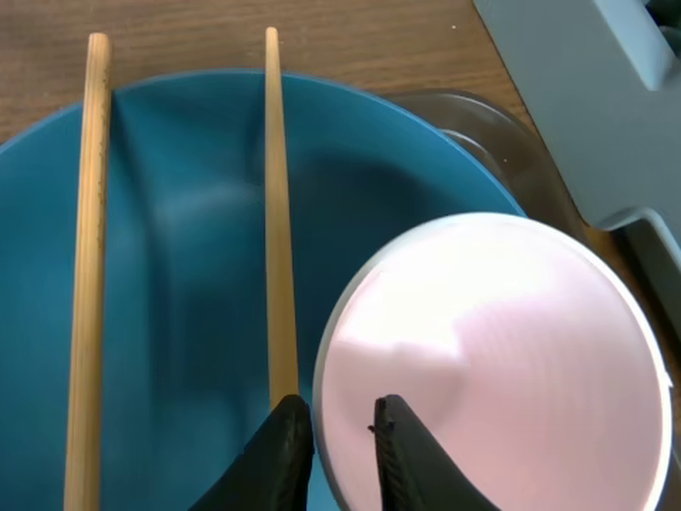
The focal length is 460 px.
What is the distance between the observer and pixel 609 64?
192 millimetres

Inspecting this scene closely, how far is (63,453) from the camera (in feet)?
0.48

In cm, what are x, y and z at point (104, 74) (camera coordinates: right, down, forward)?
(-7.1, -5.4, 13.7)

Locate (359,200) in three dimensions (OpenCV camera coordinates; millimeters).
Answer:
(8, -22, 185)

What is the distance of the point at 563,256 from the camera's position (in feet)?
0.34

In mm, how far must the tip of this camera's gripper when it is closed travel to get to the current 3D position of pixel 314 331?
83

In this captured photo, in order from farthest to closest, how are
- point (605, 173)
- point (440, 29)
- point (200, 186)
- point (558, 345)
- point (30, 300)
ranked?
point (440, 29) > point (605, 173) > point (200, 186) > point (30, 300) > point (558, 345)

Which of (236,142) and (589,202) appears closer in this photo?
(236,142)

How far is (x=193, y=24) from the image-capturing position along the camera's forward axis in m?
0.22

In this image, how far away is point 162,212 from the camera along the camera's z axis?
0.18 m

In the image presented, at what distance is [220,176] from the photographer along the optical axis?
180mm

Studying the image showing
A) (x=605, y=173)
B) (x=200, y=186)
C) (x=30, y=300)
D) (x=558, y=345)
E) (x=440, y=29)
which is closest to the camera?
(x=558, y=345)

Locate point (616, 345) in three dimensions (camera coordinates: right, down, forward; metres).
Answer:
(0.063, 0.021, 0.105)

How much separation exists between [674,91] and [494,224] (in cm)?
12.6

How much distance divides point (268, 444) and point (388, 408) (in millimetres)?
25

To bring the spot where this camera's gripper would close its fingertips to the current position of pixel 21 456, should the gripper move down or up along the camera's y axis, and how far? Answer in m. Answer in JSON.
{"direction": "down", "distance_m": 0.026}

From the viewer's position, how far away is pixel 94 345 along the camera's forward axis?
0.11 meters

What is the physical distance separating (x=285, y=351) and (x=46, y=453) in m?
0.09

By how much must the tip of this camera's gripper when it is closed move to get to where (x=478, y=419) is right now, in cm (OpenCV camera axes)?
(3.7, 0.9, 2.4)

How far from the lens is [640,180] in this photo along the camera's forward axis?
0.624ft

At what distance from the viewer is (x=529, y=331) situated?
11.5cm

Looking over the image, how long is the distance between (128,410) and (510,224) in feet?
0.45

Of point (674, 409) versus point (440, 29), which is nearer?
point (674, 409)

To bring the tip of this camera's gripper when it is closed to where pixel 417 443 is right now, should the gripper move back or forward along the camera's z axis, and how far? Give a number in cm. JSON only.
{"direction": "back", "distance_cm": 2.5}

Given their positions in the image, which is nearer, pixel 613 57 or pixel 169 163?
pixel 169 163

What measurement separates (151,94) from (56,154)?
3.5 centimetres
